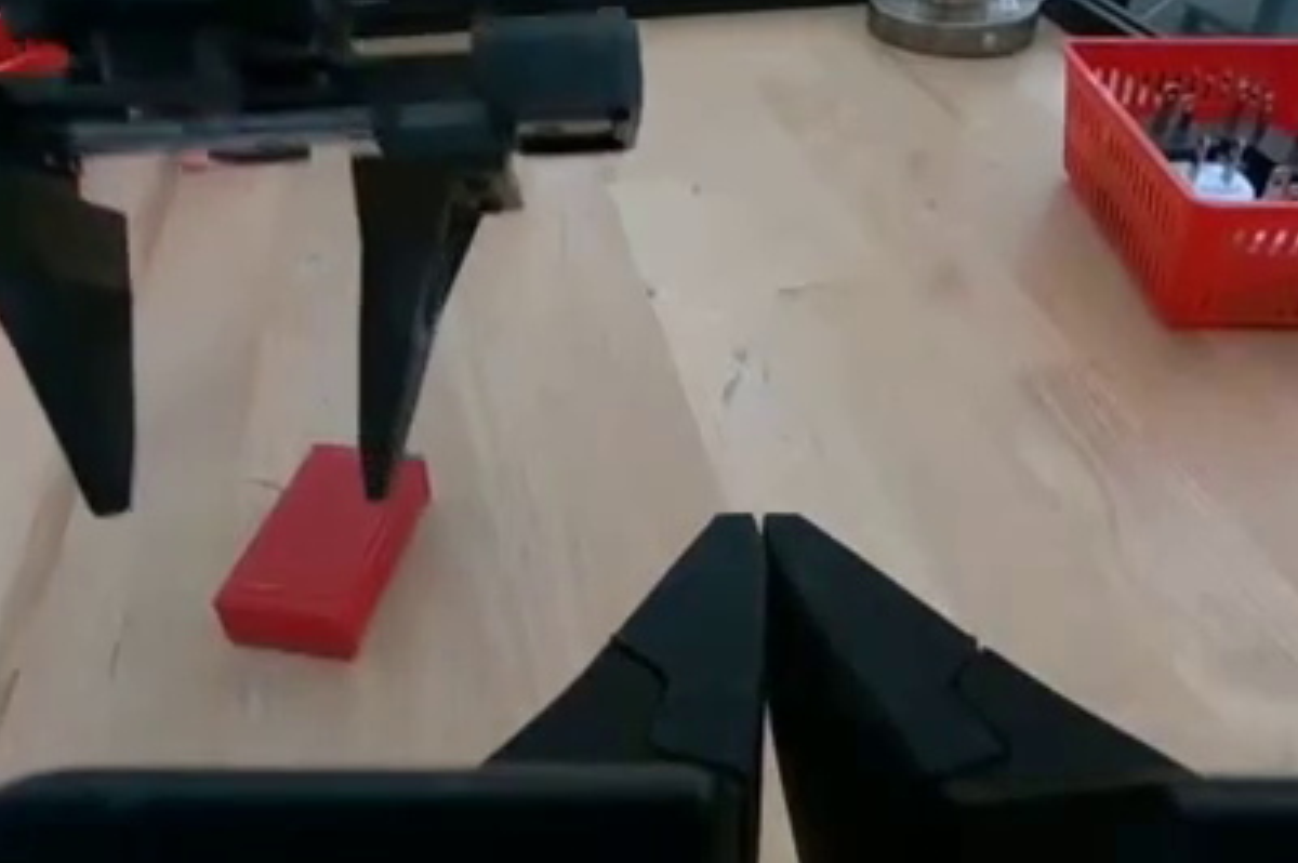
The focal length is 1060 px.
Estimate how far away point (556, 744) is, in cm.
6.1
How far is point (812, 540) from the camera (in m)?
0.097
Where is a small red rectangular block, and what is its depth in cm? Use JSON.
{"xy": [300, 595], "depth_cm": 26.2}
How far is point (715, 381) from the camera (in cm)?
35.4
